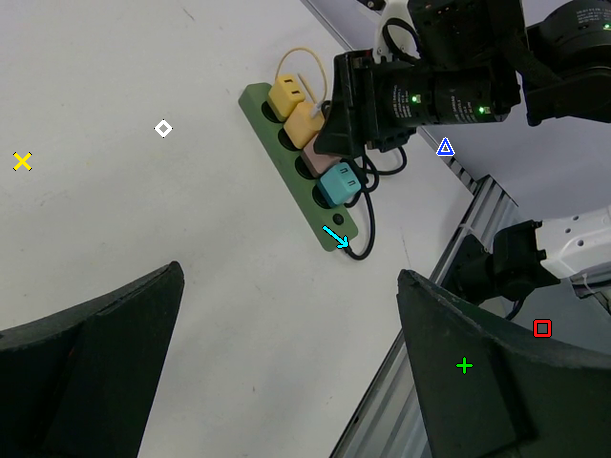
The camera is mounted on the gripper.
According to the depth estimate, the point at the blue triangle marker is 78cm from the camera.
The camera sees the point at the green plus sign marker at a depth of 9cm.
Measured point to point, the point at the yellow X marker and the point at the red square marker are 80cm apart.
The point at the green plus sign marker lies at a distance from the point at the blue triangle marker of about 77cm.
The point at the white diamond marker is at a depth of 45cm.
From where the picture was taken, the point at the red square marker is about 66cm away.
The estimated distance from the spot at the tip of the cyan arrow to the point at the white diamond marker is 27cm.
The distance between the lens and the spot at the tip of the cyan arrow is 50cm.
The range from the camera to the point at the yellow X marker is 36cm.
